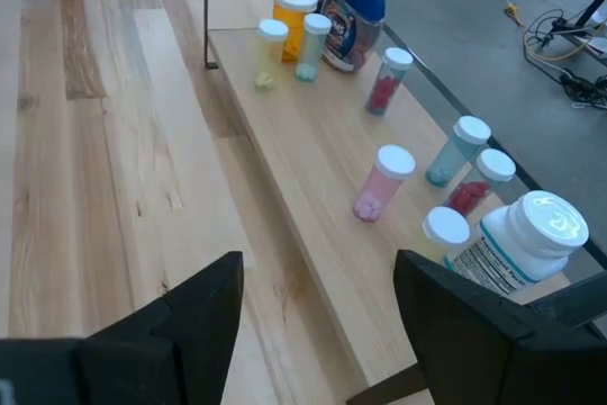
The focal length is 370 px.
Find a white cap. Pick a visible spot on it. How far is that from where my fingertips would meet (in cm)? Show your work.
Where the fingertips would meet: pixel (322, 267), depth ~ 10.9 cm
White cap: pixel (396, 163), depth ~ 24.5 cm
Ahead = object depth - fingertip depth = 24.5 - 10.9 = 13.6 cm
Right of the fingertips ~ 6.3 cm
Down from the fingertips ~ -4.7 cm
Distance = sqrt(ahead**2 + right**2 + down**2) = sqrt(13.6**2 + 6.3**2 + (-4.7)**2) = 15.7 cm
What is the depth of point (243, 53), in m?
0.399
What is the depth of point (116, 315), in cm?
25.7
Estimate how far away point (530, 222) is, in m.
0.205
